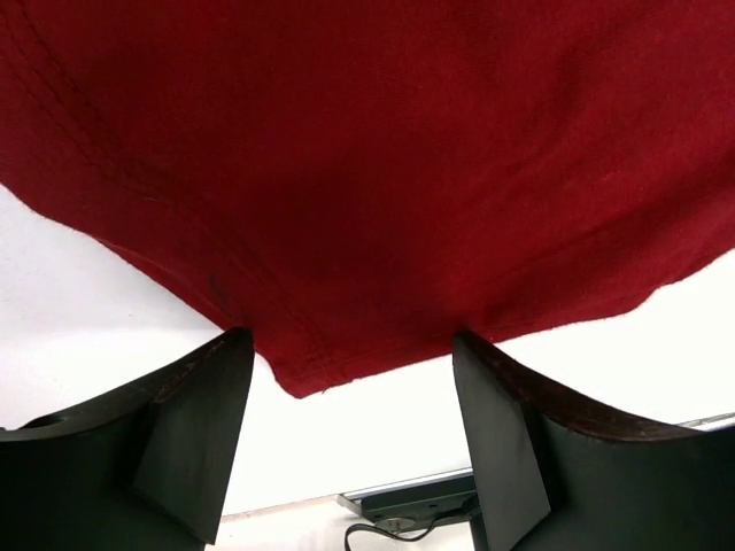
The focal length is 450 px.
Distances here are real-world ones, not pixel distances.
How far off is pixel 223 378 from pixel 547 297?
9.7cm

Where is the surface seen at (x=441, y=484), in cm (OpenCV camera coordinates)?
(4.8, 13.9, 30.6)

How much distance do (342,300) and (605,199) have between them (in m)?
0.080

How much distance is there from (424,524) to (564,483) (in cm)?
32.2

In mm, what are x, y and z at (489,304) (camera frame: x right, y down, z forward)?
(38, 7, 145)

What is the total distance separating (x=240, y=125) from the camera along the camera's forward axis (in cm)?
9.7

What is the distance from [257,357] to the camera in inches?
6.82

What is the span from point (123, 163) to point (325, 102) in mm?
45

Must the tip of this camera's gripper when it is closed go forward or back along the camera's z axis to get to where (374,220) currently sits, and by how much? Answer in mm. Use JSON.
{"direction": "back", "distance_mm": 29}

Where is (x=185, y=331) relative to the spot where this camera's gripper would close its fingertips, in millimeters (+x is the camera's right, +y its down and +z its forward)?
(-60, 1, 9)

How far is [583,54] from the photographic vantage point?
92mm

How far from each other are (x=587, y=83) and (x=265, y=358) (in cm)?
12.9

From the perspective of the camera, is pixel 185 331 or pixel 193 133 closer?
pixel 193 133

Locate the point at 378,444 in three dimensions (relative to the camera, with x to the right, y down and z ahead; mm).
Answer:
(4, 89, 246)

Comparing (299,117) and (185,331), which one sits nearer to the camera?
(299,117)

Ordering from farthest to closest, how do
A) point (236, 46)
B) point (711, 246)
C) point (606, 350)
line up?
point (606, 350) > point (711, 246) > point (236, 46)

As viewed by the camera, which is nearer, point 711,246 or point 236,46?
point 236,46

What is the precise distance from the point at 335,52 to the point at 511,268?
0.081 metres

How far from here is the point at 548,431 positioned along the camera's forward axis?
0.067m

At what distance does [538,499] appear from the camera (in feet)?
0.230

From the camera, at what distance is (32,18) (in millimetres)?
78

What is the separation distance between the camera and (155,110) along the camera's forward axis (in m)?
0.090

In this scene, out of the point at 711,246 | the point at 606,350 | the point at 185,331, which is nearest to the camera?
the point at 711,246

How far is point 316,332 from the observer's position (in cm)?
15.2

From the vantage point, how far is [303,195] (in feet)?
0.373

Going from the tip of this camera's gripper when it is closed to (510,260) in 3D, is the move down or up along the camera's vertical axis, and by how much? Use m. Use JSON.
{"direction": "up", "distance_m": 0.023}

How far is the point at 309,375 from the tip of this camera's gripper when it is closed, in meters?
0.032
